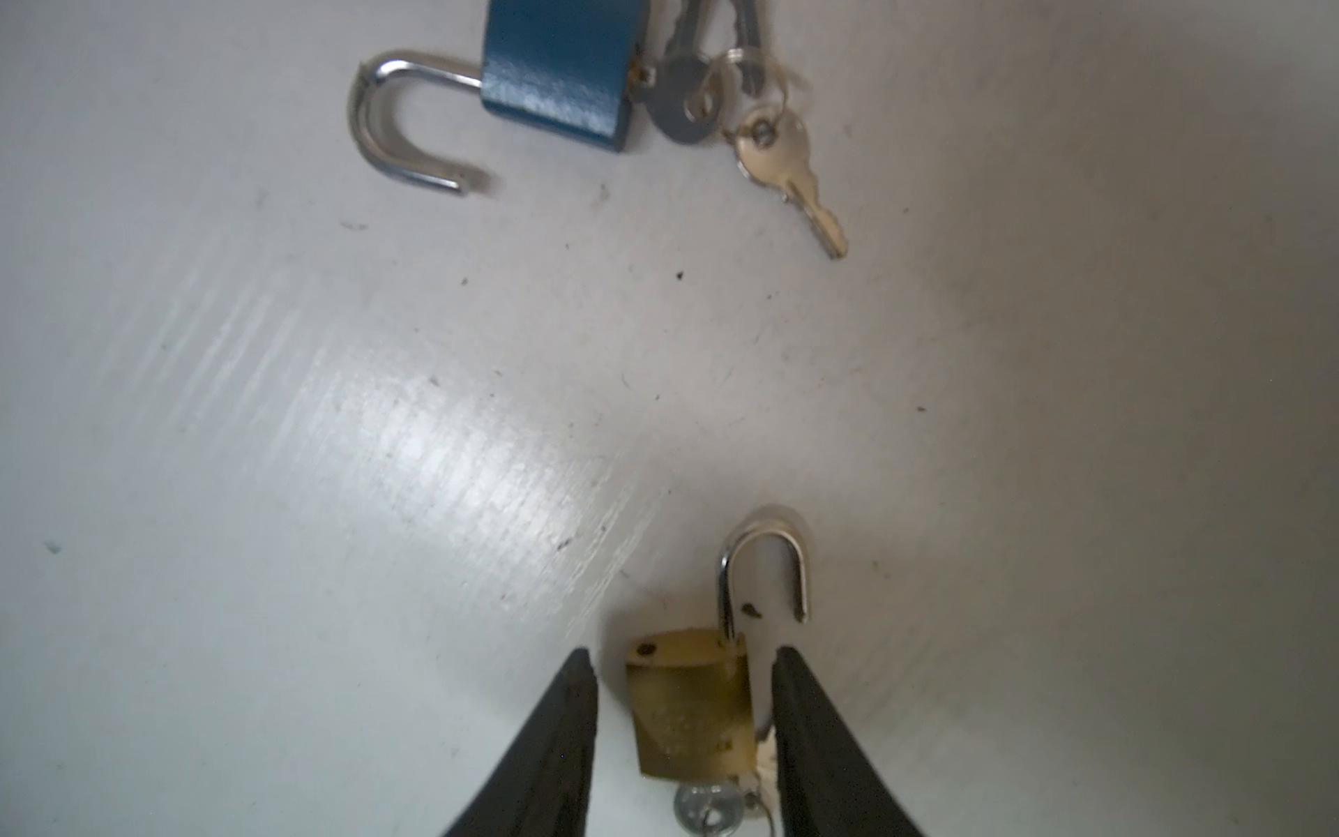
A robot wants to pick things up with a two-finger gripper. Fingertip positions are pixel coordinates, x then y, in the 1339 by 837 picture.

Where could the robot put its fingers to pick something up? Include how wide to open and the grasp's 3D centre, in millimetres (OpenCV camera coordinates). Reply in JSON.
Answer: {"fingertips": [[580, 704], [802, 682]], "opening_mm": 48, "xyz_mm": [1, 57, 100]}

